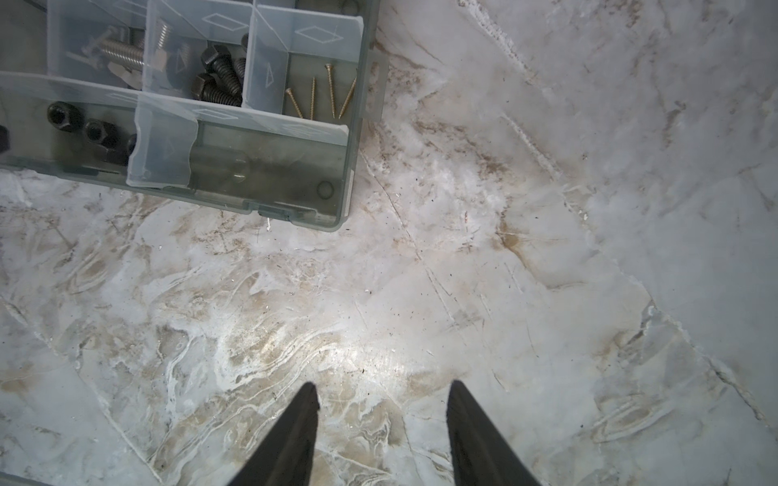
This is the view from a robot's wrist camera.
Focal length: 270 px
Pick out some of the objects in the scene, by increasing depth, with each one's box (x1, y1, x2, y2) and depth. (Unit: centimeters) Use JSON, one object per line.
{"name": "silver metal bolt", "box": [156, 19, 173, 50], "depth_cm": 19.5}
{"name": "silver metal bolt", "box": [100, 39, 143, 70], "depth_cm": 20.5}
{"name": "black bolt", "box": [201, 45, 243, 98], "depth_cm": 22.0}
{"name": "black bolt", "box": [234, 58, 246, 83], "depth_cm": 22.2}
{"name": "black bolt", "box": [191, 73, 242, 107], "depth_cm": 22.2}
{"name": "clear plastic organizer box", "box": [0, 0, 388, 230], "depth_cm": 23.2}
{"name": "black hex nut", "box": [47, 102, 84, 132], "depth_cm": 24.0}
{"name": "black hex nut", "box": [85, 119, 120, 149], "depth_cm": 24.2}

